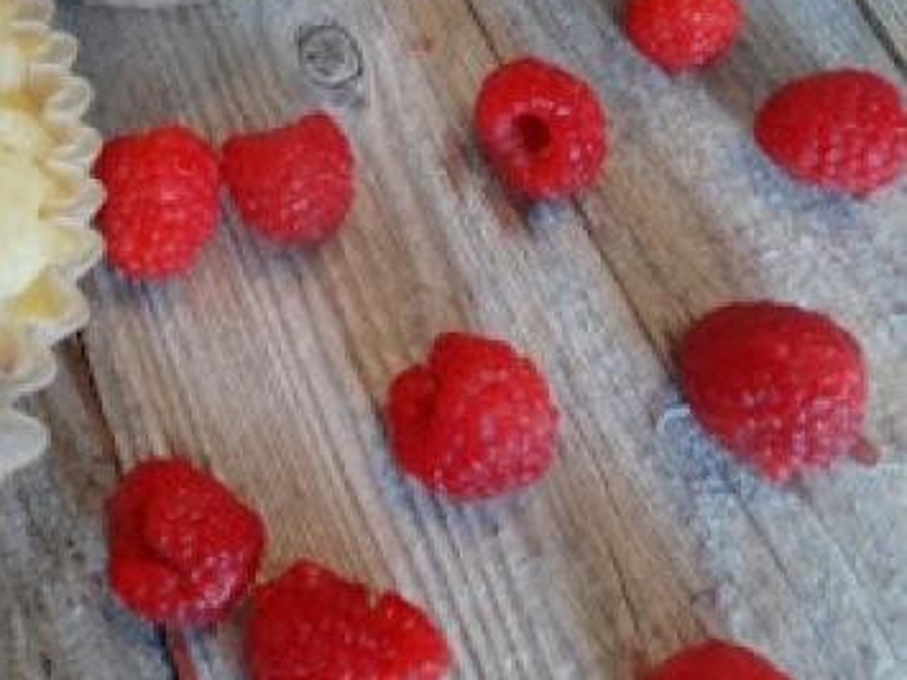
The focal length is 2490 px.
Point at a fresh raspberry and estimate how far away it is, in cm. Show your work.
Position in the image: (335, 663)
Edges: (246, 645), (440, 678)
Size in the image = √((440 - 246)² + (678 - 645)²) = 197 px
Physical size ≈ 2.1 cm
Depth = focal length × physical size / size in the image = 2490 × 2.1 / 197 = 26.5 cm
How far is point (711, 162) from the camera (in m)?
0.308
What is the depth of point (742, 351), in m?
0.281
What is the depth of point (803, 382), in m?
0.277
